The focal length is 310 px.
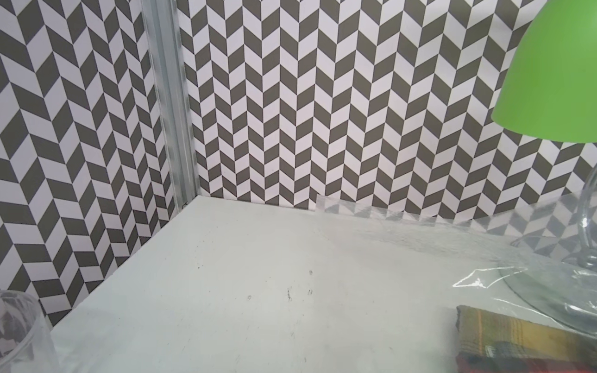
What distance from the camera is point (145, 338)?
0.831 feet

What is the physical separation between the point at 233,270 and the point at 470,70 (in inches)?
15.18

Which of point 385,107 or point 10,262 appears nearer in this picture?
point 10,262

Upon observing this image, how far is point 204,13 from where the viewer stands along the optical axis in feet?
1.465

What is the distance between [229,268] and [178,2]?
357 mm

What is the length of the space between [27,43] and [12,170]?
109 mm

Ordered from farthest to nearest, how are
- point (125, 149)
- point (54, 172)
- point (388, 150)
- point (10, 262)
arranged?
point (388, 150)
point (125, 149)
point (54, 172)
point (10, 262)

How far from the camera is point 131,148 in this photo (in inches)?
16.96

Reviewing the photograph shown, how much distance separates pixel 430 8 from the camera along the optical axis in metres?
0.413

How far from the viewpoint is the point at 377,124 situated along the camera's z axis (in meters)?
0.479

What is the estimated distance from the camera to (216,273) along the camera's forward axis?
13.13 inches

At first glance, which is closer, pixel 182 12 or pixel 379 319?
pixel 379 319

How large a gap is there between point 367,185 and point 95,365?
420mm

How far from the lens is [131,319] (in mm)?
268

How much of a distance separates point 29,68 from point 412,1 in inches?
16.70

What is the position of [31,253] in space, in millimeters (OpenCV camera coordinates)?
(-262, 61, 280)

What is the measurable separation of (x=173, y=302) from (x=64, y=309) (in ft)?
0.458

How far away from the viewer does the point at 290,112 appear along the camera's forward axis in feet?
1.608

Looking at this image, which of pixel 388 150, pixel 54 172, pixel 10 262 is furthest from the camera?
pixel 388 150

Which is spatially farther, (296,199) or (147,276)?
(296,199)

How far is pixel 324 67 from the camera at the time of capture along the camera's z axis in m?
0.457

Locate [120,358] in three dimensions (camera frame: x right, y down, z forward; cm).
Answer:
(-14.6, 13.2, 23.4)

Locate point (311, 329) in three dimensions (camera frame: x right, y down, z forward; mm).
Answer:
(11, 124, 280)
